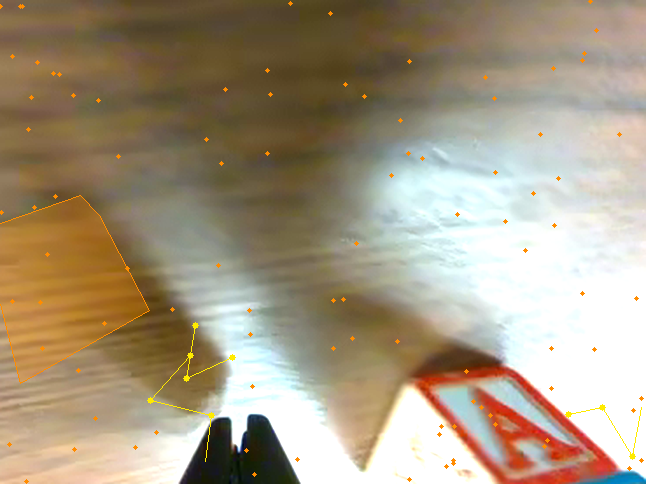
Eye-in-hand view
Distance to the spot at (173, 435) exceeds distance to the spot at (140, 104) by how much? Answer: 3.1 cm
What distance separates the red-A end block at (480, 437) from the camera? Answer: 10.6 cm
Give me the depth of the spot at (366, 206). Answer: 9.1 cm
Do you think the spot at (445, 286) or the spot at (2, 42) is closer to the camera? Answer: the spot at (2, 42)
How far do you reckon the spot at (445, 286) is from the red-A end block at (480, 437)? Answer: 2.7 cm
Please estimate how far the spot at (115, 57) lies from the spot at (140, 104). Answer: 0.6 cm
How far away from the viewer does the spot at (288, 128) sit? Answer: 7.8 cm
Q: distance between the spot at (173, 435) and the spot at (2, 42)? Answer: 7.0 cm
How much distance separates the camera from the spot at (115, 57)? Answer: 6.3 cm
